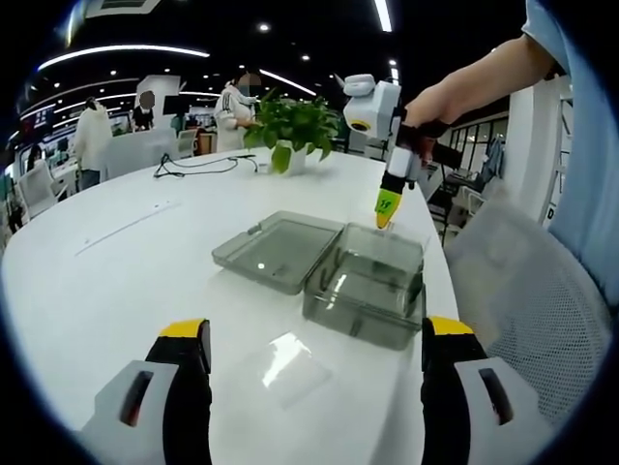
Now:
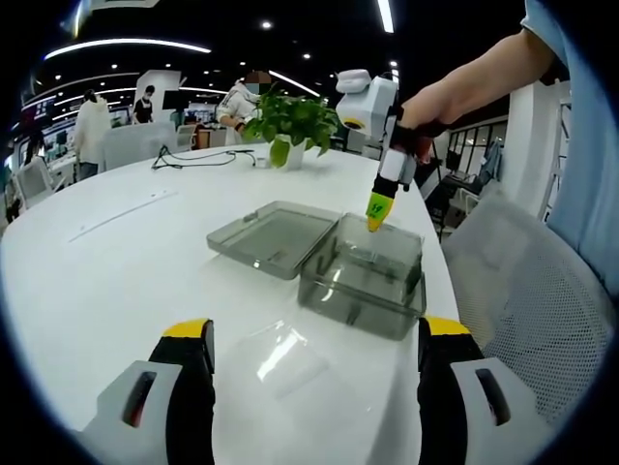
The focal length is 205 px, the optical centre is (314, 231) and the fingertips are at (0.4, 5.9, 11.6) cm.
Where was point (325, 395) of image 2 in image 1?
[329, 402]
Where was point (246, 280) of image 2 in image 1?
[250, 295]
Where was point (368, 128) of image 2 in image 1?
[374, 129]
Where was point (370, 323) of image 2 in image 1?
[373, 334]
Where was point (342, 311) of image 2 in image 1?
[346, 322]
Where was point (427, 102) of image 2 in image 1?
[428, 103]
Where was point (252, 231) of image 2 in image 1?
[256, 243]
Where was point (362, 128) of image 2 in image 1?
[368, 129]
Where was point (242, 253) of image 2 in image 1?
[246, 269]
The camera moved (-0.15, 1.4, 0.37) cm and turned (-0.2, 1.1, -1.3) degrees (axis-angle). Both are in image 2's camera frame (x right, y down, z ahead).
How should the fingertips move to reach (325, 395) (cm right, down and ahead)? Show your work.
In image 1: (329, 402)
Lens distortion: too large to triangulate
Depth ≈ 11.3 cm
Right of the camera ≈ 0.8 cm
Down from the camera ≈ 11.9 cm
Offset = (right, down, depth) − fingertips = (0.8, 11.9, 11.3) − (0.4, 5.9, 11.6) = (0.4, 6.0, -0.3) cm
Between the fingers? no
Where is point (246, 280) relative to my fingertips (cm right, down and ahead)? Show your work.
In image 1: (250, 295)
Lens distortion: too large to triangulate
Depth ≈ 21.0 cm
Right of the camera ≈ -7.5 cm
Down from the camera ≈ 5.4 cm
Offset = (right, down, depth) − fingertips = (-7.5, 5.4, 21.0) − (0.4, 5.9, 11.6) = (-7.9, -0.5, 9.4) cm
Between the fingers? no
